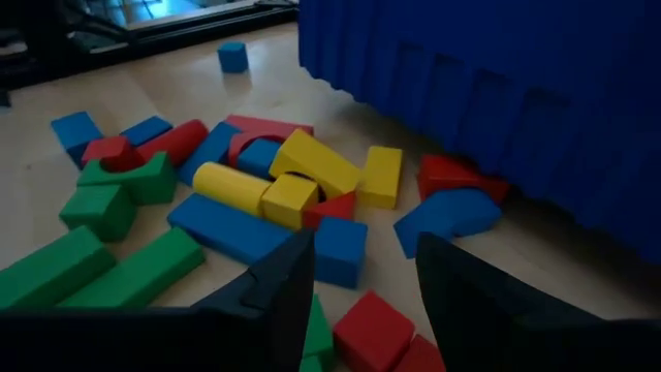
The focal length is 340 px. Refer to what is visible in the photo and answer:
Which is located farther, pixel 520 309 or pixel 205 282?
pixel 205 282

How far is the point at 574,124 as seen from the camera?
0.175 meters

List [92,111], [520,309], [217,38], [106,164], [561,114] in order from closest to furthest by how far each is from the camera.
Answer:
1. [520,309]
2. [561,114]
3. [106,164]
4. [92,111]
5. [217,38]

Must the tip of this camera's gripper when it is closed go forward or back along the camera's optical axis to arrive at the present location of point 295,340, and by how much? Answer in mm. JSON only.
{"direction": "back", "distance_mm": 27}

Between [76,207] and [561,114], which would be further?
[76,207]

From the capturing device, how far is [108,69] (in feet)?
1.503

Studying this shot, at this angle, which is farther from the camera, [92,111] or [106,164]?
[92,111]

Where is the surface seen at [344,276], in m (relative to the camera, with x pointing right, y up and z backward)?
(0.007, -0.054, -0.204)

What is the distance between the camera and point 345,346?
162 millimetres

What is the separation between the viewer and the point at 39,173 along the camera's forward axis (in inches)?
11.65

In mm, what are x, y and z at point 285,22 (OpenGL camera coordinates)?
(-87, 301, -609)

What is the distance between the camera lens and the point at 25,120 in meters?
0.361

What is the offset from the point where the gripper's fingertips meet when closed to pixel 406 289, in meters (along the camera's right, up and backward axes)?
(0.035, -0.046, -0.102)

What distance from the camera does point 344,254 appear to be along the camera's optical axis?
0.196 meters

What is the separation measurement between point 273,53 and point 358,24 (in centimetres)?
27.2

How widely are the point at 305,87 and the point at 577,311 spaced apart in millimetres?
396

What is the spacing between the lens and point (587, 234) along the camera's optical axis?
0.242 metres

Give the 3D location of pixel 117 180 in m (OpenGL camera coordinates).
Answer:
(-0.158, 0.005, -0.244)

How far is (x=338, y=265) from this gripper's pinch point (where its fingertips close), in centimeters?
9.3

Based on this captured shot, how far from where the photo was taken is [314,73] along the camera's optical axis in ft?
1.092

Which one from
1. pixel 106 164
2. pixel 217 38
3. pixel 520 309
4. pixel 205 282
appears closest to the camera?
pixel 520 309

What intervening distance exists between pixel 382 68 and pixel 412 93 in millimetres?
33

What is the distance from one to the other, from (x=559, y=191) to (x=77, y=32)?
1.939 ft

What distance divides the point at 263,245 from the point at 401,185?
0.127 m

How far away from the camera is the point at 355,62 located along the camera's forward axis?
0.287 metres

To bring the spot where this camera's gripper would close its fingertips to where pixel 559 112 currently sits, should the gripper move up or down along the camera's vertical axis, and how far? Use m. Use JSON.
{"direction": "up", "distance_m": 0.059}

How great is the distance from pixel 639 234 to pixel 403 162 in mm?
170
